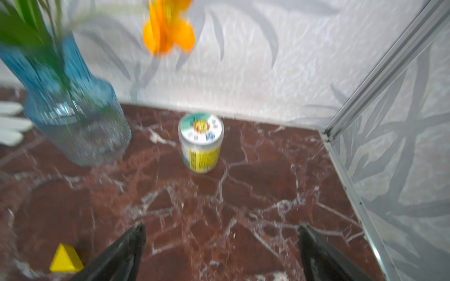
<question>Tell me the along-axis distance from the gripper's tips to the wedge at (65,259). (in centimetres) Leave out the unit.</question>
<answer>5.5</answer>
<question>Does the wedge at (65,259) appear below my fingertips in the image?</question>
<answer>yes</answer>
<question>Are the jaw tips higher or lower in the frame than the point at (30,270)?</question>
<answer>higher</answer>
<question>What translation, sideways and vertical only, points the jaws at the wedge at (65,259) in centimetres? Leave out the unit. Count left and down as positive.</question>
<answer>20.4, 13.3</answer>
